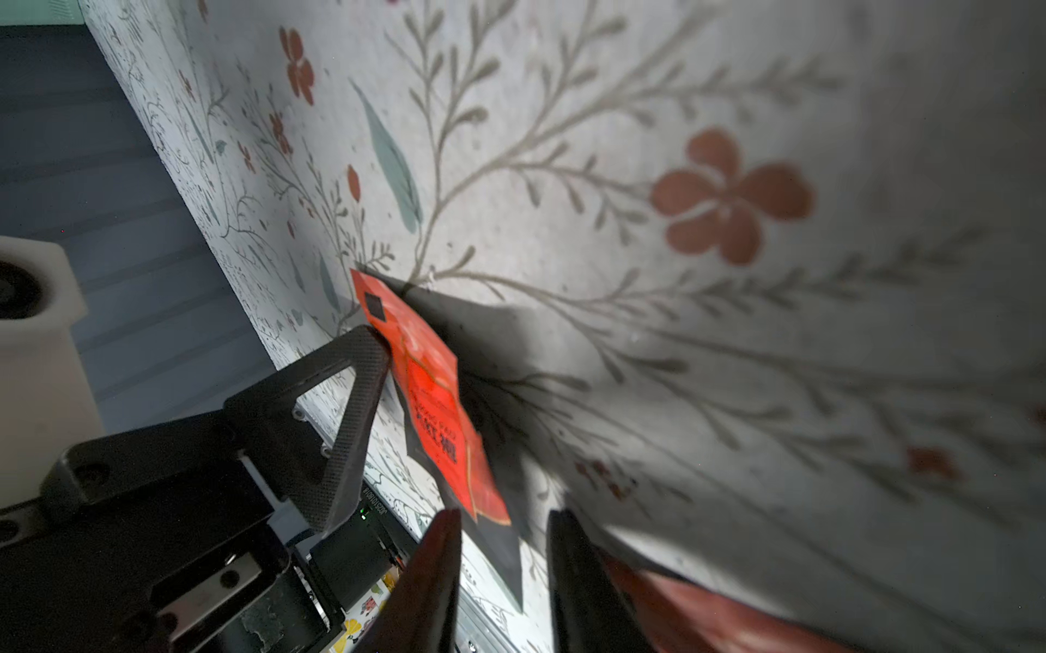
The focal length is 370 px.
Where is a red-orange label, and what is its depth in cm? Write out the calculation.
Position in the image: (423, 359)
Opposite edges: (391, 291), (487, 518)
Size in the image = √((487 − 391)² + (518 − 291)²) = 246 px
Real size ≈ 6.8 cm
Depth = focal length × real size / size in the image = 370 × 6.8 / 246 = 10.2 cm
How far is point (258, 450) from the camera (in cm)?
15.2
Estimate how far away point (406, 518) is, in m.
0.284
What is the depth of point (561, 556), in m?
0.082
